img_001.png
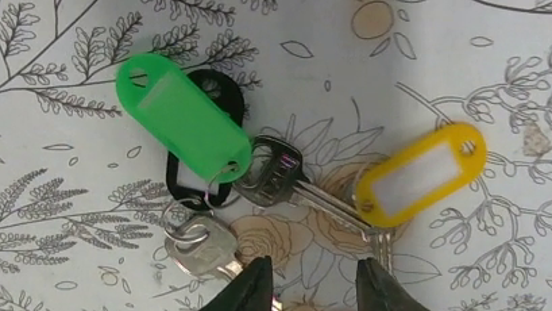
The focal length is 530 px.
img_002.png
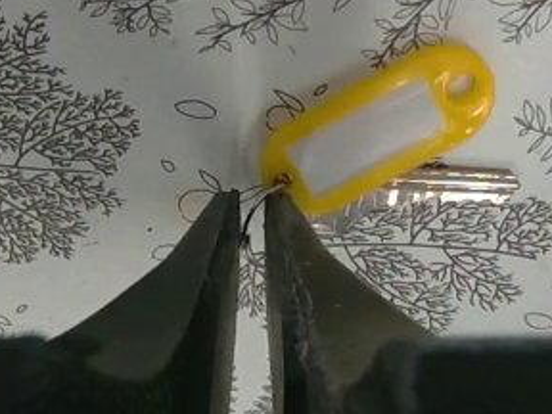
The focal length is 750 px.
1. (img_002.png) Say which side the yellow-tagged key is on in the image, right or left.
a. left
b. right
b
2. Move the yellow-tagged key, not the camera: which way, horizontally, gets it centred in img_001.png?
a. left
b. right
a
